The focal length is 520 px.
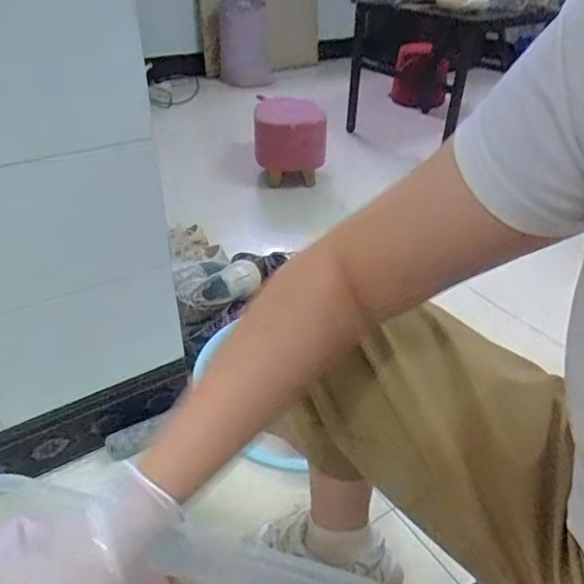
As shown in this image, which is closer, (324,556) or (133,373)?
(324,556)

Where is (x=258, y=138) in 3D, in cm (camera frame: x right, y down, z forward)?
(-11.7, -53.5, 181.2)

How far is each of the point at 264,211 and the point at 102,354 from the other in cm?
109.3

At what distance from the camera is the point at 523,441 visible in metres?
0.432

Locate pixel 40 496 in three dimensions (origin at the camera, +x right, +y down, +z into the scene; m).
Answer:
(-0.256, 0.208, 0.528)

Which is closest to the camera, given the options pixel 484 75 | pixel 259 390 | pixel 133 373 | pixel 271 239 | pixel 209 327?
pixel 259 390

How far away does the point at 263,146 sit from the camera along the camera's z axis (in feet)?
5.941

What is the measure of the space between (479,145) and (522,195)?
3.4 cm

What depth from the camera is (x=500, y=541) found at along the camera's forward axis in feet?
1.354

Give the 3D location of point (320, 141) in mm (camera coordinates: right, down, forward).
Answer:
(99, -519, 1796)

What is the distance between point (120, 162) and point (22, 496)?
1.423ft

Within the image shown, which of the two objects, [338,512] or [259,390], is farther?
[338,512]

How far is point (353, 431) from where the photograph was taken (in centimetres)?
48.3

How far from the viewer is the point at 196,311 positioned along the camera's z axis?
1075mm

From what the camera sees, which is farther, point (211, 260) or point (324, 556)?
point (211, 260)

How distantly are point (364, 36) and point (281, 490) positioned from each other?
1.935 metres

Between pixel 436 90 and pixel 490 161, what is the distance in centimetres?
255.8

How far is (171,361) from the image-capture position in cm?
91.9

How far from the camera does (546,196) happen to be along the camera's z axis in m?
0.264

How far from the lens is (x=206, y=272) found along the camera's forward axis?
4.017 ft

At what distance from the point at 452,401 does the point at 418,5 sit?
1.896m

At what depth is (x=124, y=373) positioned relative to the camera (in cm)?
87.7

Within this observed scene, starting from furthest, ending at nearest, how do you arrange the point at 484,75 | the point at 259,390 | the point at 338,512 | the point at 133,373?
the point at 484,75 > the point at 133,373 > the point at 338,512 > the point at 259,390
